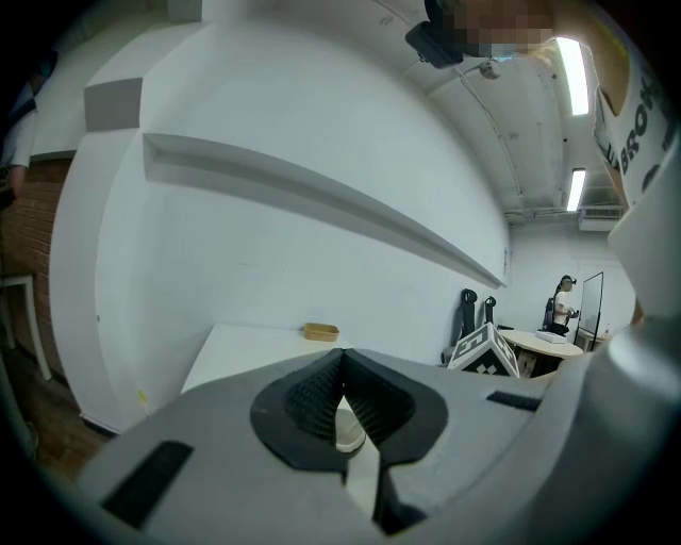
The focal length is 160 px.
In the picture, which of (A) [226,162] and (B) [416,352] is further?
(B) [416,352]

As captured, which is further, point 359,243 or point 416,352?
point 416,352

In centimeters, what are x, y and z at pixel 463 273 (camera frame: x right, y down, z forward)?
(148.0, 2.5, 170.6)

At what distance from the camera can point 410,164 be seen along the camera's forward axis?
3.105 ft

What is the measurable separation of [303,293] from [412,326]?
973 millimetres

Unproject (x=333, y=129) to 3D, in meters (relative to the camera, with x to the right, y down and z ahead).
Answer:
(-0.048, -0.731, 0.668)

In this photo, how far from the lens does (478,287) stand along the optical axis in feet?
6.72

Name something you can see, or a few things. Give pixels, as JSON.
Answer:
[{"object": "pale cup", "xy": [348, 431]}]

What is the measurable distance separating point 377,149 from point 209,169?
0.90 m

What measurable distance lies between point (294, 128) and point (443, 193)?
4.008ft

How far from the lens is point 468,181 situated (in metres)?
1.49

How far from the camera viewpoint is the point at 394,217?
39.05 inches

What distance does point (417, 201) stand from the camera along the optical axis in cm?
98.1

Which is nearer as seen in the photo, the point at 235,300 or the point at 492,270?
the point at 235,300

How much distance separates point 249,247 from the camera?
67.7cm

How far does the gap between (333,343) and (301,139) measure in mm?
966

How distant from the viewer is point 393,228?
3.562 feet

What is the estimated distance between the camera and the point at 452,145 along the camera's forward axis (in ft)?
4.35
